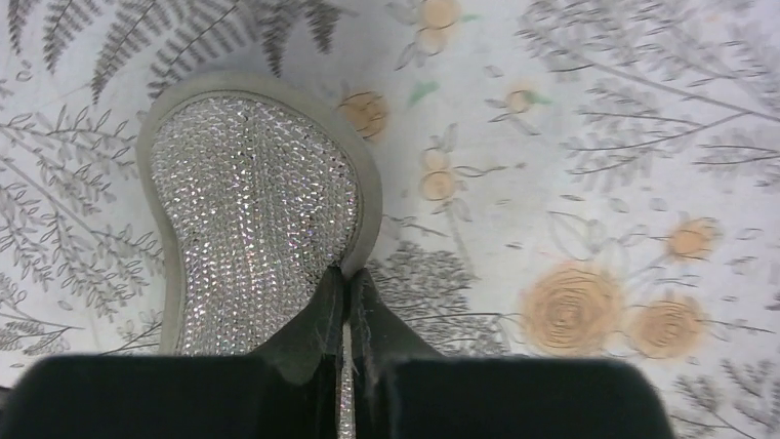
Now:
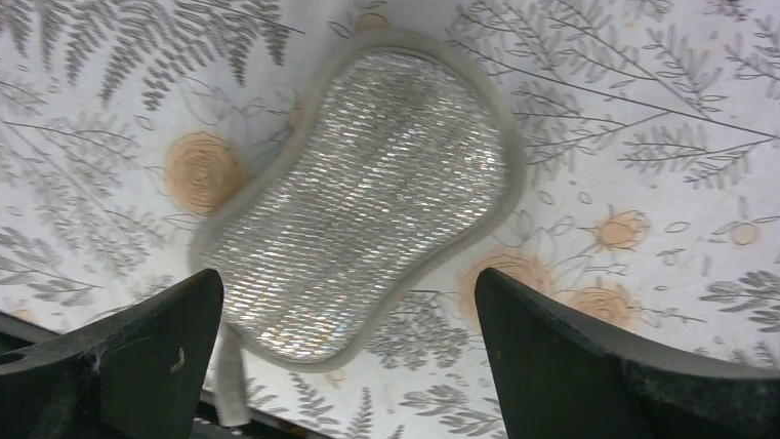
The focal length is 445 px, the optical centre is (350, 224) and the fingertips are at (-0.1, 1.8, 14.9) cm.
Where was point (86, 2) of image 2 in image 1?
out of view
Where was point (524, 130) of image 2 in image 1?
[599, 132]
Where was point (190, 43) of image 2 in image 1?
[213, 23]
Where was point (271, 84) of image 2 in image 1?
[314, 75]
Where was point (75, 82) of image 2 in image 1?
[55, 68]
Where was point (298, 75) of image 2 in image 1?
[348, 65]
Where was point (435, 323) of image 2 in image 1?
[494, 349]
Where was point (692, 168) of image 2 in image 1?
[766, 172]
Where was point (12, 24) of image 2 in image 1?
out of view
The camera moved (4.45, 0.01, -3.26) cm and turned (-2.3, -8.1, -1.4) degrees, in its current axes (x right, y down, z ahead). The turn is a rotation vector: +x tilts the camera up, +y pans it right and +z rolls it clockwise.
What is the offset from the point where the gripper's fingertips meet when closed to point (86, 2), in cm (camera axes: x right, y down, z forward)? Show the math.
In image 1: out of view, so can't triangulate
Estimated depth ~ 19.0 cm
Right of the camera ~ -11.5 cm
Down from the camera ~ -9.6 cm
Offset = (right, down, depth) - fingertips = (-11.5, -9.6, 19.0) - (-0.1, 1.8, 14.9) = (-11.4, -11.4, 4.1) cm
Is that point where the fingertips would close? no
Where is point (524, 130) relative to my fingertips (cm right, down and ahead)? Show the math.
In image 1: (599, 132)
Lens distortion: small
Corrected for the turn = (599, 132) rotated by (2.3, 8.1, 1.4) degrees = (695, 111)
Shift in x = 695 - 524 = 171 px
Pixels from centre = 695 - 350 = 345 px
Depth = (focal length * move right - pixels from centre * move ahead) / shift = (445 * 4.45 - 345 * (-3.26)) / 171 = (1980.25 - (-1124.7)) / 171 = 3104.95 / 171 = 18.2 cm
Right of the camera = (x - centre x) * depth / focal length = (524 - 350) * 18.2 / 445 = 7.1 cm
Down from the camera = (y - centre y) * depth / focal length = (130 - 224) * 18.2 / 445 = -3.8 cm
Offset = (right, down, depth) - fingertips = (7.1, -3.8, 18.2) - (-0.1, 1.8, 14.9) = (7.2, -5.6, 3.3) cm
Is that point where the fingertips would close? no
